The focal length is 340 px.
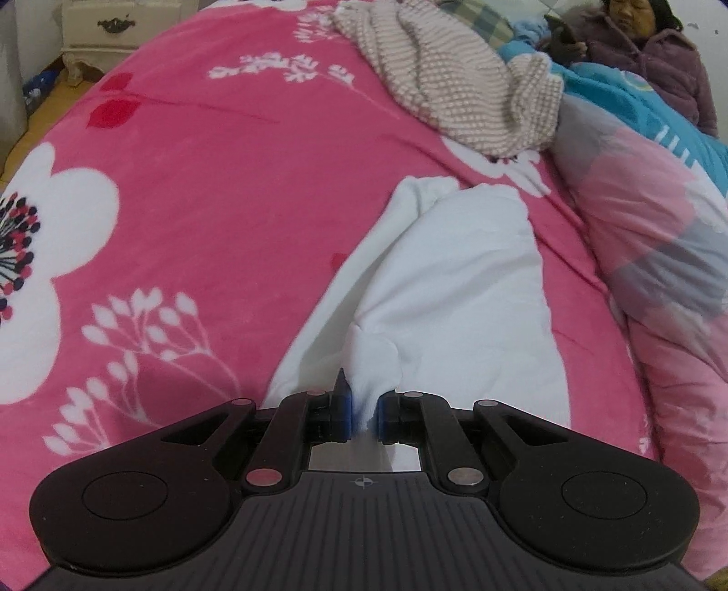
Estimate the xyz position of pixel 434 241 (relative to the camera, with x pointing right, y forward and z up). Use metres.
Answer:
(0.048, 0.239, 0.041)

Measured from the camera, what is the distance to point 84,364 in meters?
0.15

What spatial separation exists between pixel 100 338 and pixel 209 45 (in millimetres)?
356

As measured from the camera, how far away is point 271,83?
30.6 cm

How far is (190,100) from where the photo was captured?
255 millimetres

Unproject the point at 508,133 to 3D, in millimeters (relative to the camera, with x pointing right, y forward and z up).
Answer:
(212, 439, 248)

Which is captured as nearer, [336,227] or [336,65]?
[336,227]

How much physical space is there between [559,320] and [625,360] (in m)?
0.17

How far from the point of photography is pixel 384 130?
34.7 cm

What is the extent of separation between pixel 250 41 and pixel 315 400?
1.445 feet

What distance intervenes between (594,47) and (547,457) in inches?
40.10

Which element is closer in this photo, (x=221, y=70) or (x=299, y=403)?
(x=299, y=403)

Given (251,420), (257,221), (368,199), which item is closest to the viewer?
(251,420)

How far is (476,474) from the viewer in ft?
0.20

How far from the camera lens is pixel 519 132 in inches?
17.30

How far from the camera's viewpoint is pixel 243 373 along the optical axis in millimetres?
199

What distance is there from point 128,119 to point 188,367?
23.1 cm

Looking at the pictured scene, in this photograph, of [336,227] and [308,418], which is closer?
[308,418]

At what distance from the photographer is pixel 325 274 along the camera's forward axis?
0.824ft

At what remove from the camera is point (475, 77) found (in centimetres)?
42.1

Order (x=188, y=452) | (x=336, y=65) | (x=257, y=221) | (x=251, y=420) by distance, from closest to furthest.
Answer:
1. (x=188, y=452)
2. (x=251, y=420)
3. (x=257, y=221)
4. (x=336, y=65)

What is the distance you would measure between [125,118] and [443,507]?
1.141 feet

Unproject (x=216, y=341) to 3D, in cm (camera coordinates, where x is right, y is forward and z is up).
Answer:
(-9.3, 19.9, -2.6)
